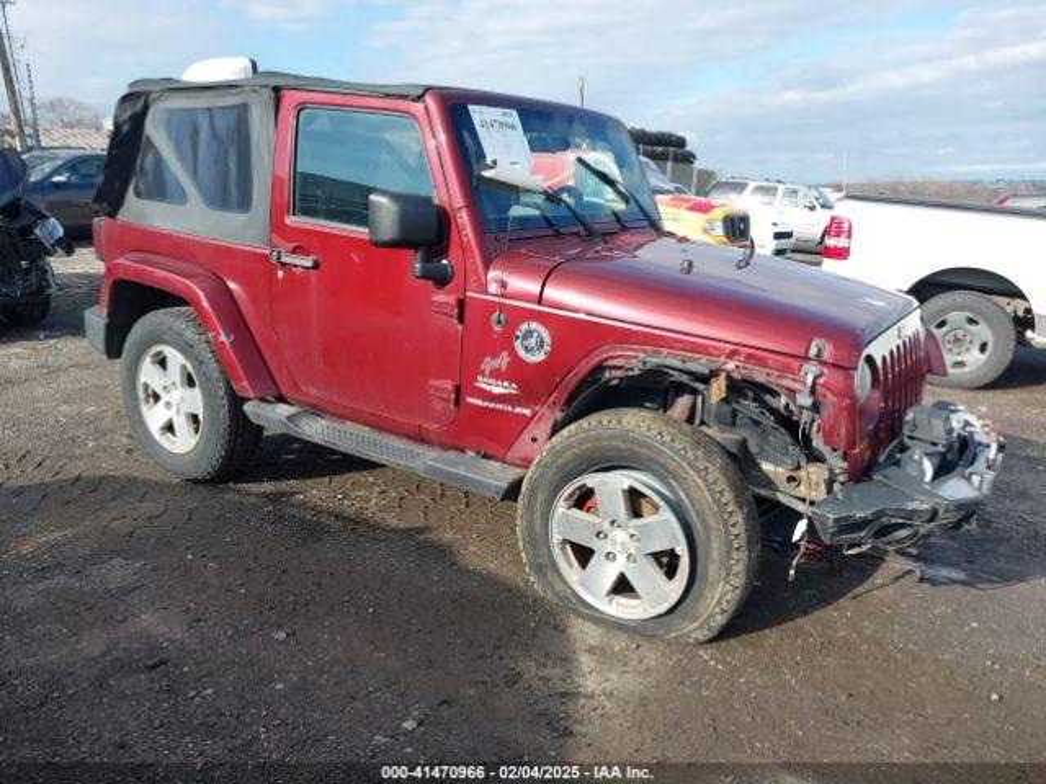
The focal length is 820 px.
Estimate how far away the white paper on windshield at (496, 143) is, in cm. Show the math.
Opposite edges: (495, 106), (509, 182)
True size ≈ 33.8 cm
Size in the image = √((509 - 495)² + (182 - 106)²) = 77 px
Depth = focal length · true size / size in the image = 820 · 33.8 / 77 = 359.9 cm
